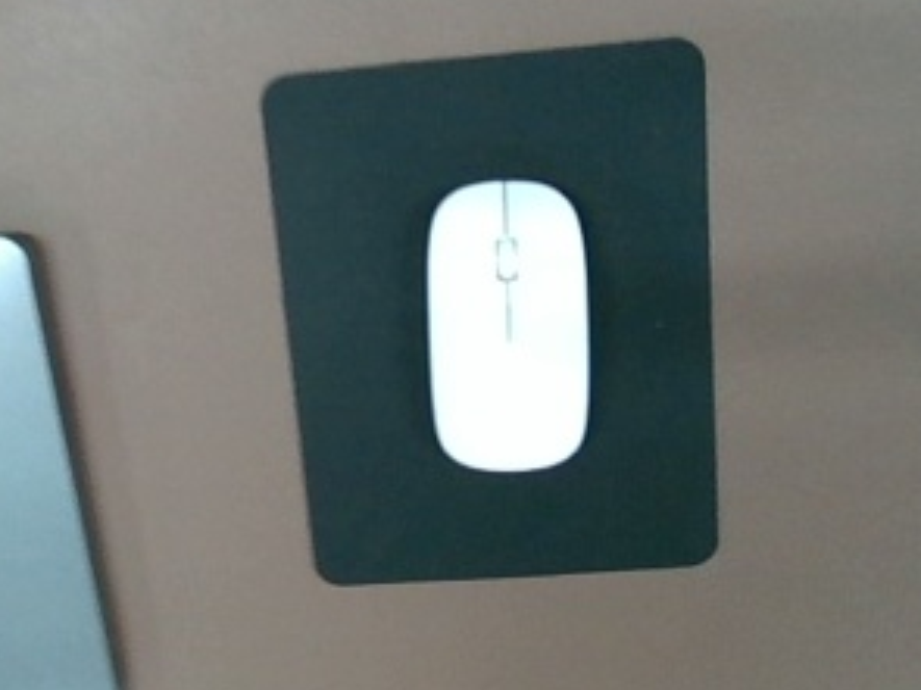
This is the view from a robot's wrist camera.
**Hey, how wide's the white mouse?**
5.9 centimetres

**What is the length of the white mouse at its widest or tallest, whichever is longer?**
11.0 centimetres

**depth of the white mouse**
43.9 centimetres

